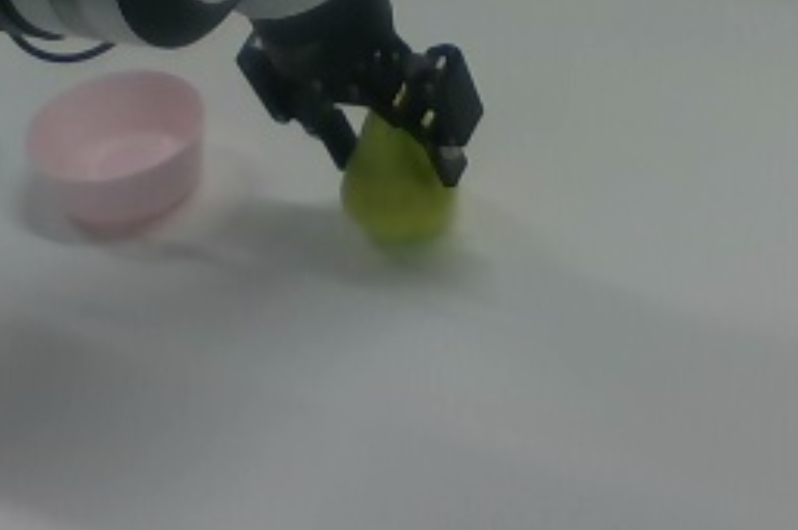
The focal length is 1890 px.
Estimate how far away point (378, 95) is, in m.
1.06
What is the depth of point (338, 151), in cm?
114.2
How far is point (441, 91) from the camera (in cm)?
103.3
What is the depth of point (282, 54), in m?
1.03
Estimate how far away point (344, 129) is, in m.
1.15
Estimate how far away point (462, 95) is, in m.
1.05
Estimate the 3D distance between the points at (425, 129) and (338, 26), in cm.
9.6
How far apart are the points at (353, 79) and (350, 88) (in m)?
0.006
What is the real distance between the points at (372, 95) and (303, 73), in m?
0.05
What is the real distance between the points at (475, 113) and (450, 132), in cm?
2.0
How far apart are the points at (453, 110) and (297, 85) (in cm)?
12.6
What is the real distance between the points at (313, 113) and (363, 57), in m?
0.08
